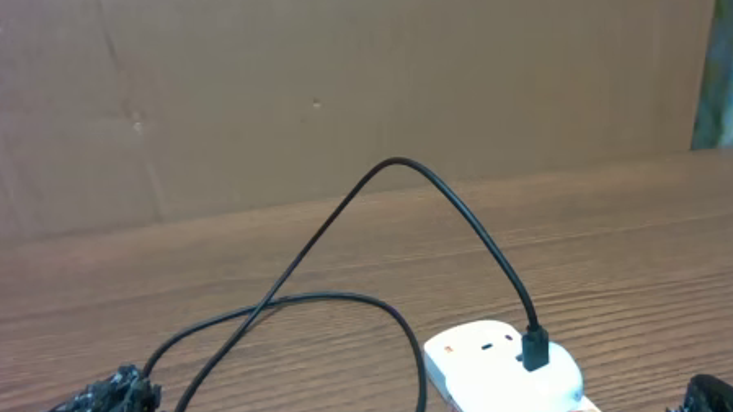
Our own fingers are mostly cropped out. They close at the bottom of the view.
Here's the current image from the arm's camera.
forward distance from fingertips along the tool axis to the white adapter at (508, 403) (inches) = 5.0
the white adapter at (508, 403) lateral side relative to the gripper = right
